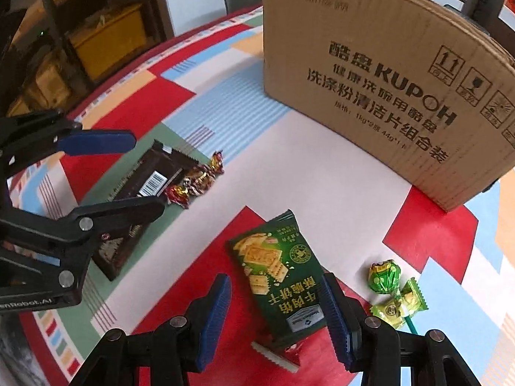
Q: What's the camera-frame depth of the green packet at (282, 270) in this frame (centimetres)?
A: The green packet at (282, 270) sits about 14.1 centimetres away.
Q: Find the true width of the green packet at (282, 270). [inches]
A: About 1.8 inches.
